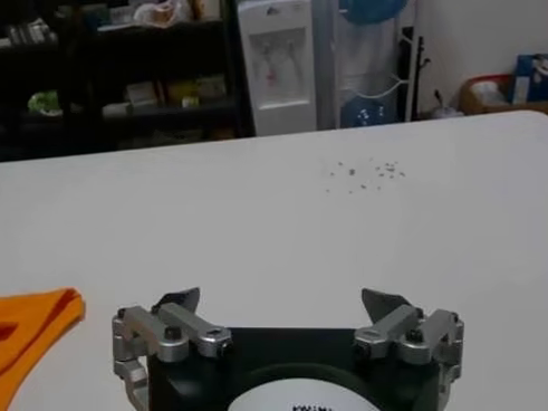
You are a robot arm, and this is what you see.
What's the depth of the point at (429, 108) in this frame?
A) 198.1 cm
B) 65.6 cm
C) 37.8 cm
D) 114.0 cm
A
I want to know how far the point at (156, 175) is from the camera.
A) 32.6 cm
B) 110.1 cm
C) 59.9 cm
C
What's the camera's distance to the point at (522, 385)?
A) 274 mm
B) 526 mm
A
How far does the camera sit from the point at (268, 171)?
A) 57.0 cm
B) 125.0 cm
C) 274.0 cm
A
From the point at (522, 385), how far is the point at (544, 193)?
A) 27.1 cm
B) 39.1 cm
A
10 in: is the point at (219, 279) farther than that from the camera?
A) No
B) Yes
B
